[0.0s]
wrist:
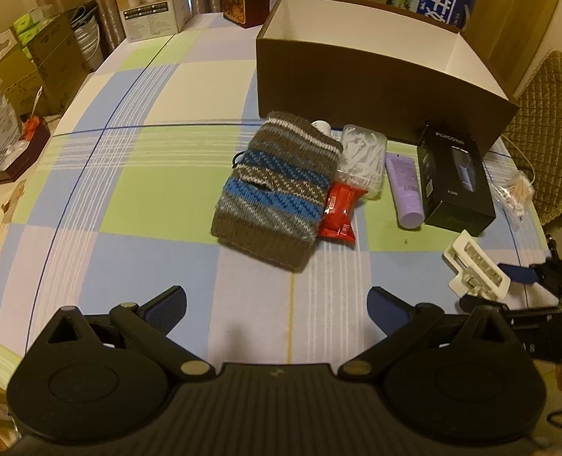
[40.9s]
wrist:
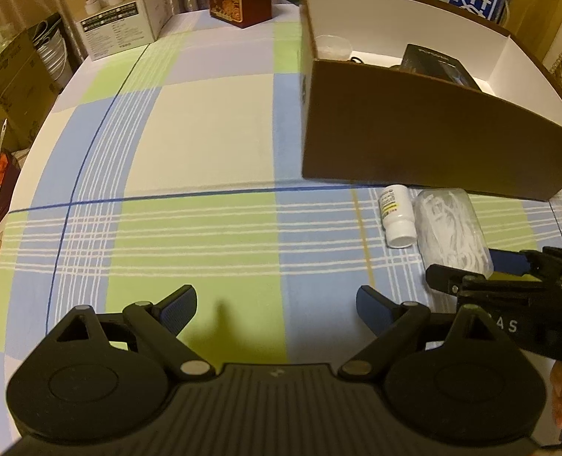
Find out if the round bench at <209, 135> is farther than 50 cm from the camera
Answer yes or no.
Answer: No.
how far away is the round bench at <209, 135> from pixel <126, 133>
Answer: 10.6 cm.
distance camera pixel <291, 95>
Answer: 29.3 cm.
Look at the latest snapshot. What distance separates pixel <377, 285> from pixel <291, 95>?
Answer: 22.6 cm.
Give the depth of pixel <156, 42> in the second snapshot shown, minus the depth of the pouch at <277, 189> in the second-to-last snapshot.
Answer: 11.6 cm.
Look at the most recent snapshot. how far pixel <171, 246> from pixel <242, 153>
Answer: 10.9 cm.
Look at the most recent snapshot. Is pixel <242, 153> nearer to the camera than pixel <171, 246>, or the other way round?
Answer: Pixel <171, 246>.
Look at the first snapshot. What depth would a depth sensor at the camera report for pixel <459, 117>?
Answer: 27.8 cm.
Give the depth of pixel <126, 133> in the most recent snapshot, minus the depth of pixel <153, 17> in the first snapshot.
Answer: -16.1 cm.
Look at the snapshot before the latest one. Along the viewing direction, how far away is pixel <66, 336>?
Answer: 6.7 cm.
